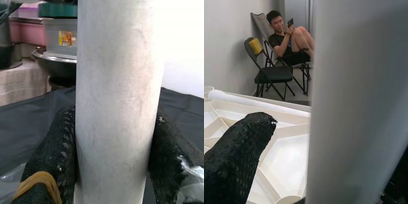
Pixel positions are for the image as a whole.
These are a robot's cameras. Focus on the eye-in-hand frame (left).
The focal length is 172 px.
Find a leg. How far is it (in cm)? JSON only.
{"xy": [115, 97], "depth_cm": 5.7}
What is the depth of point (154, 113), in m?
0.065
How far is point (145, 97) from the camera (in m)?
0.059
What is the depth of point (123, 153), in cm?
6.3
